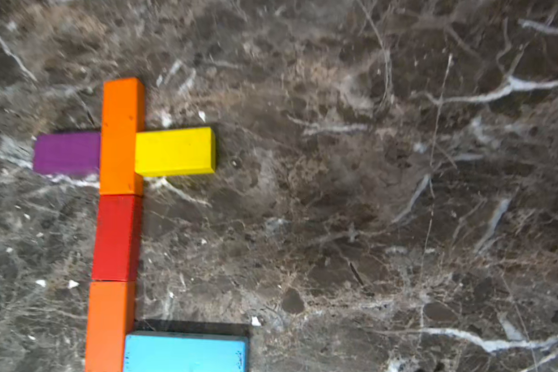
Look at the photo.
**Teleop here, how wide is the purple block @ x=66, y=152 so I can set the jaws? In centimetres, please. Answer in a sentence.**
Width-wise, the purple block @ x=66, y=152 comes in at 3.3 centimetres.

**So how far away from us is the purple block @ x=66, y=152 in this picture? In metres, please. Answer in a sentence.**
From the lens, the purple block @ x=66, y=152 is about 0.241 metres away.

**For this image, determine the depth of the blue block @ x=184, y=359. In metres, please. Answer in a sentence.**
The range from the camera to the blue block @ x=184, y=359 is 0.208 metres.

